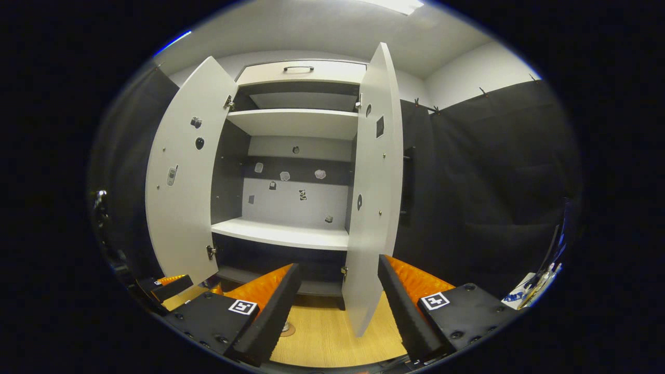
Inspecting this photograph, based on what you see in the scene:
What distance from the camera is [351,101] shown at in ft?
2.13

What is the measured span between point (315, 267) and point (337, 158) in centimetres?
58.7

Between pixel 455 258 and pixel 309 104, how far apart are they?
133.1cm

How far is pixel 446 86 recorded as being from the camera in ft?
4.85

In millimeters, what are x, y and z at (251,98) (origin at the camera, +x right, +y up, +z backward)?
(-382, 491, -599)

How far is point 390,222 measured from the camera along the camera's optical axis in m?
0.22

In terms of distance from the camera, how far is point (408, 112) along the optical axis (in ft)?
3.52

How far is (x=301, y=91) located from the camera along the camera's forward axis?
571 mm

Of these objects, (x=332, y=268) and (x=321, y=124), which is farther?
(x=332, y=268)

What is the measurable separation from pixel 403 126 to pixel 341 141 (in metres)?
0.60

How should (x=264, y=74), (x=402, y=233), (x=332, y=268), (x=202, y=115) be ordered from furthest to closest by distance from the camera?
(x=402, y=233) → (x=332, y=268) → (x=264, y=74) → (x=202, y=115)

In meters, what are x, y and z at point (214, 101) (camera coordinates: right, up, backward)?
(-0.371, 0.320, -0.347)

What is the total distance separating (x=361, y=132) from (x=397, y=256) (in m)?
0.96

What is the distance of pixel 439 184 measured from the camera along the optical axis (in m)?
1.02

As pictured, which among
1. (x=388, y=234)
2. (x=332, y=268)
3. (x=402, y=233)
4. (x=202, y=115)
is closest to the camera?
(x=388, y=234)

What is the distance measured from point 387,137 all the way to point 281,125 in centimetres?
50.7

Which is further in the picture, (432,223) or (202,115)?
(432,223)

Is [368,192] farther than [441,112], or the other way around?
[441,112]

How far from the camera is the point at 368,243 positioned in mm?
302

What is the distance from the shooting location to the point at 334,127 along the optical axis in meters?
0.62

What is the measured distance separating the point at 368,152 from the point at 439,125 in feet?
3.74

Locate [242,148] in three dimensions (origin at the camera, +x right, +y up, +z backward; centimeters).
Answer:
(-41.8, 22.2, -66.6)

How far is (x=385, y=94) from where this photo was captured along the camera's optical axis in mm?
255
